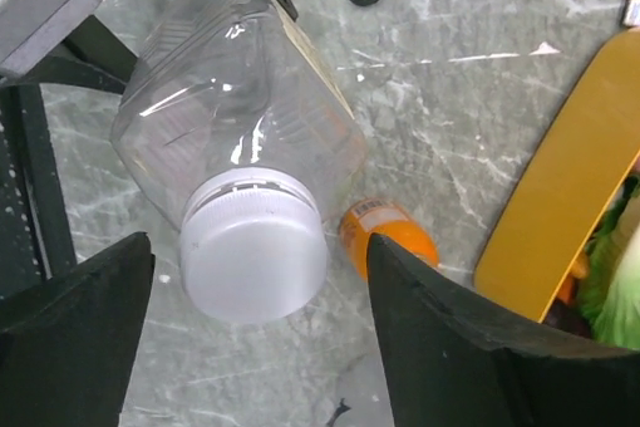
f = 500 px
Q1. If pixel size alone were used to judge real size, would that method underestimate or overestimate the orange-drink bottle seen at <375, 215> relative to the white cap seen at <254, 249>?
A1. underestimate

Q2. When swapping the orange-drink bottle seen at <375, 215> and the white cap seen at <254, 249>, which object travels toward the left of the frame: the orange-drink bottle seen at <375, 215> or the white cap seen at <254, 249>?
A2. the orange-drink bottle

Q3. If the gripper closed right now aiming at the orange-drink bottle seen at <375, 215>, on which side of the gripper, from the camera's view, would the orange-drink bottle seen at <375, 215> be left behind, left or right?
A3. right

